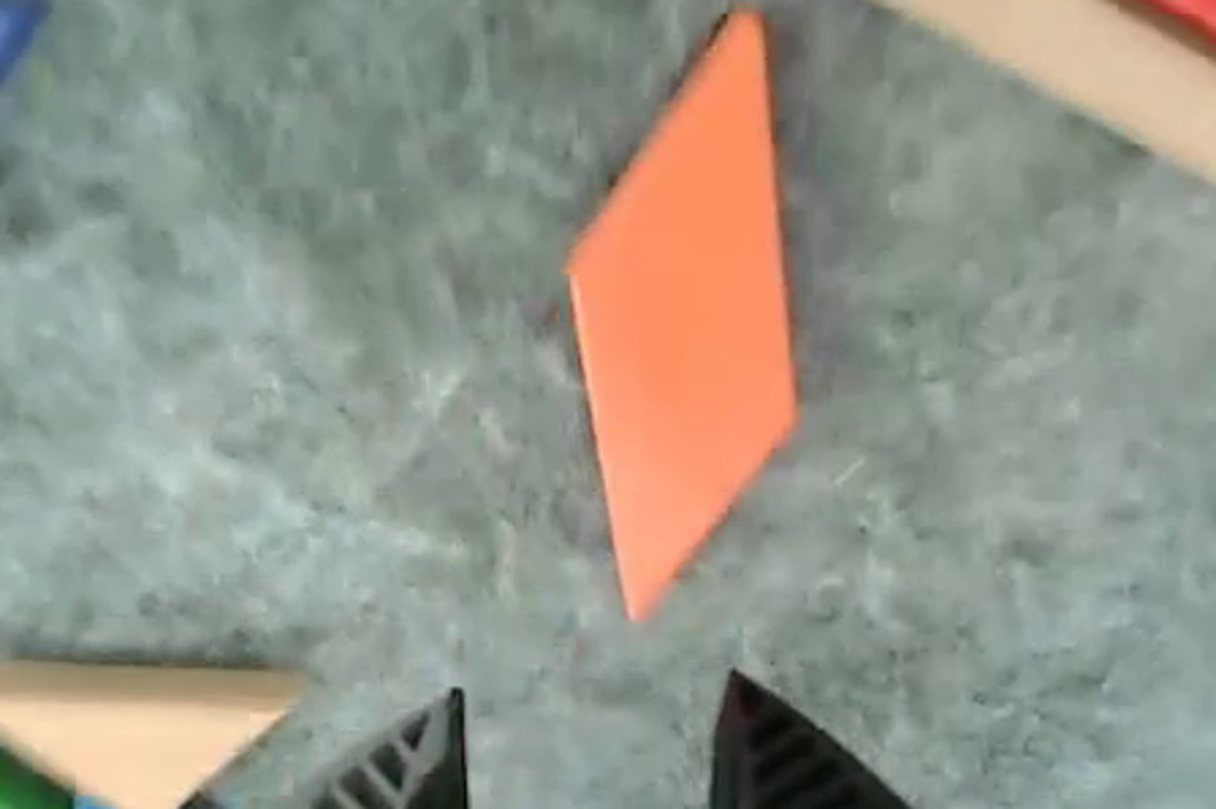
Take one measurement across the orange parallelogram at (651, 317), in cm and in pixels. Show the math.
True span: about 2.7 cm
Opposite edges: (574, 324), (787, 306)
Span in pixels = sqrt((787 - 574)^2 + (324 - 306)^2) = 214 px
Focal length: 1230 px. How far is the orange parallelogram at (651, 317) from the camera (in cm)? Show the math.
Distance = focal length * true span / span in pixels = 1230 * 2.7 / 214 = 15.5 cm
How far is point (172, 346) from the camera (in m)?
0.16
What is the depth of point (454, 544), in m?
0.17
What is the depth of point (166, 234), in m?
0.15
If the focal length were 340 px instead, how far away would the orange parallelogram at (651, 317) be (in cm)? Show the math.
Distance = focal length * true span / span in pixels = 340 * 2.7 / 214 = 4.3 cm
